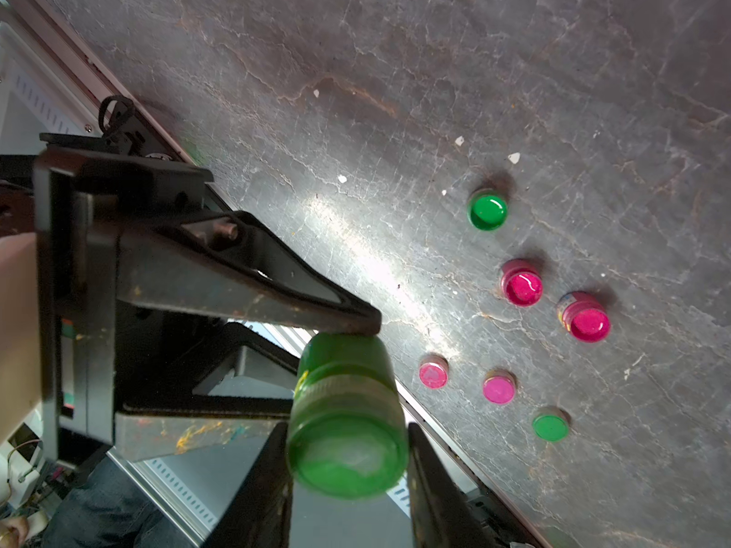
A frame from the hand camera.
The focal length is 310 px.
distance to point (529, 466) minus distance to point (659, 260) (m)	0.093
depth reading for point (341, 318) (m)	0.105
point (49, 255) range from camera (m)	0.083
